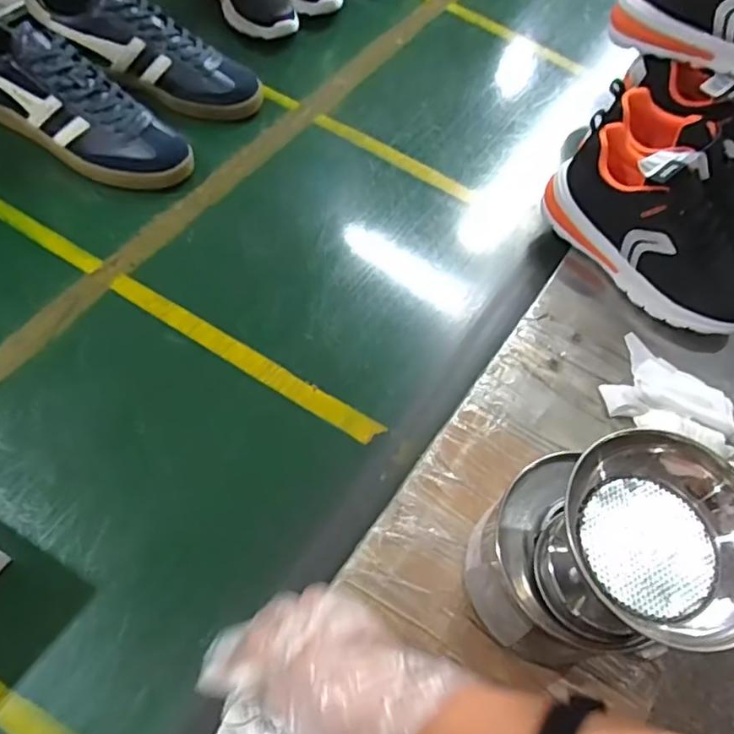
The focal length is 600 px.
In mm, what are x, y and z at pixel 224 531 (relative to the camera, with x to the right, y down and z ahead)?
(-127, 149, 530)

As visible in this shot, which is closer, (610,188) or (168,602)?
(168,602)

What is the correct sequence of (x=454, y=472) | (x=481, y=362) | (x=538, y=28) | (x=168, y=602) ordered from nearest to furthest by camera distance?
(x=168, y=602) < (x=454, y=472) < (x=481, y=362) < (x=538, y=28)

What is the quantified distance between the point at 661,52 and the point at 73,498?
814mm

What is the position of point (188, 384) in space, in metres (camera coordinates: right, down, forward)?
(-0.175, 0.020, 0.602)

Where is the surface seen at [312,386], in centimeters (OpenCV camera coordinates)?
(-5.4, 2.2, 60.8)

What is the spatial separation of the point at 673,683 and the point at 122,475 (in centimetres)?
117.7

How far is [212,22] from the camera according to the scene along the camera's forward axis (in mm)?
981

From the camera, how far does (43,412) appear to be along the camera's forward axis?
22.65 inches

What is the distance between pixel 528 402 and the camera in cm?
59.0

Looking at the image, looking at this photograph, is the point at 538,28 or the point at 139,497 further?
the point at 538,28

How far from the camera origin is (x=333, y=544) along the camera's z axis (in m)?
0.528

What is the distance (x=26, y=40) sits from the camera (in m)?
0.710

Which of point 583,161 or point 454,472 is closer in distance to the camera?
point 454,472

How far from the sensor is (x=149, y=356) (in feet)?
2.019

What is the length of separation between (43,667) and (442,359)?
1.462 ft

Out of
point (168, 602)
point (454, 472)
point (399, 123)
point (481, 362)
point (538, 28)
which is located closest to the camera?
point (168, 602)

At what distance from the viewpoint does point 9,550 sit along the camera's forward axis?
50.5 centimetres

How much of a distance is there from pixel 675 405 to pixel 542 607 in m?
0.290

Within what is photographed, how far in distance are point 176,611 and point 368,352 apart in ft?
1.011

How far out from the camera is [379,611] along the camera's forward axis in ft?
1.528

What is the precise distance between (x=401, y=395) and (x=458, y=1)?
782 mm

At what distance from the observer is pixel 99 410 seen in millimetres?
579
